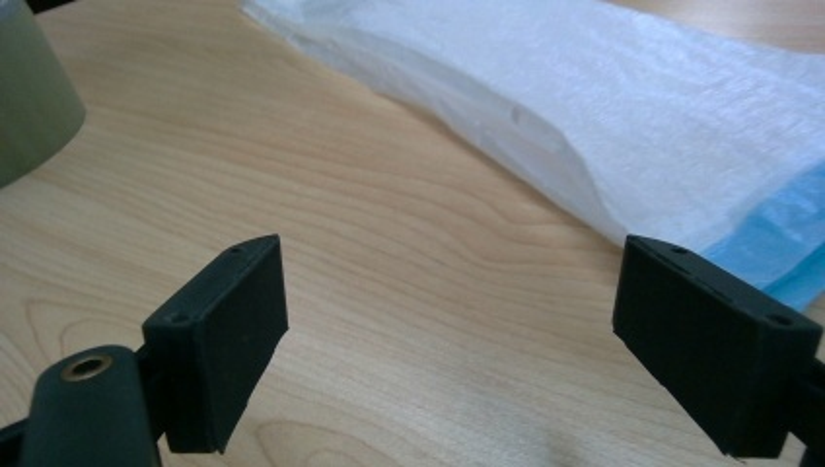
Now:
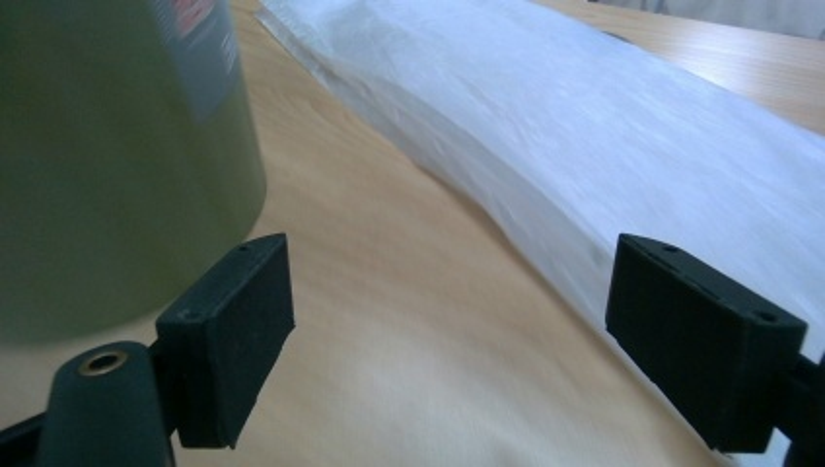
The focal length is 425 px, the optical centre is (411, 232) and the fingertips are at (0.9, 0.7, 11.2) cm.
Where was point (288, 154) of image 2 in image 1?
[265, 95]
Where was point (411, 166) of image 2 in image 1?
[371, 92]
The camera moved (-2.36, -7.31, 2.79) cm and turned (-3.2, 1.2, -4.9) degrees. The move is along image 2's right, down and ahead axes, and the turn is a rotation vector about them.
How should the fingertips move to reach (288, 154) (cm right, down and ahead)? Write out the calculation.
In image 1: (265, 95)
Lens distortion: small
With the camera's turn undone = (265, 95) rotated by (3.2, -1.2, 4.9) degrees = (265, 54)
Shift in y = 54 − 154 = -100 px
Pixels from centre = 54 − 232 = -178 px
Depth = (focal length × move down − pixels from centre × move ahead) / shift = (425 × (-7.31) − (-178) × 2.79) / (-100) = (-3106.75 − (-496.62)) / (-100) = -2610.13 / (-100) = 26.1 cm
Right of the camera = (x − centre x) × depth / focal length = (288 − 411) × 26.1 / 425 = -7.6 cm
Down from the camera = (y − centre y) × depth / focal length = (154 − 232) × 26.1 / 425 = -4.8 cm
From the fingertips = (right, down, depth) − fingertips = (-7.6, -4.8, 26.1) − (0.9, 0.7, 11.2) = (-8.5, -5.5, 14.9) cm
Between the fingers? no
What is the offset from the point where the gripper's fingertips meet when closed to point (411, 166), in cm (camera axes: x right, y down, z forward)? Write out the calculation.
In image 1: (371, 92)
Lens distortion: small
With the camera's turn undone = (371, 92) rotated by (3.2, -1.2, 4.9) degrees = (375, 62)
Shift in y = 62 − 166 = -104 px
Pixels from centre = 62 − 232 = -170 px
Depth = (focal length × move down − pixels from centre × move ahead) / shift = (425 × (-7.31) − (-170) × 2.79) / (-104) = (-3106.75 − (-474.3)) / (-104) = -2632.45 / (-104) = 25.3 cm
Right of the camera = (x − centre x) × depth / focal length = (411 − 411) × 25.3 / 425 = 0.0 cm
Down from the camera = (y − centre y) × depth / focal length = (166 − 232) × 25.3 / 425 = -3.9 cm
From the fingertips = (right, down, depth) − fingertips = (0.0, -3.9, 25.3) − (0.9, 0.7, 11.2) = (-0.9, -4.6, 14.1) cm
Between the fingers? no
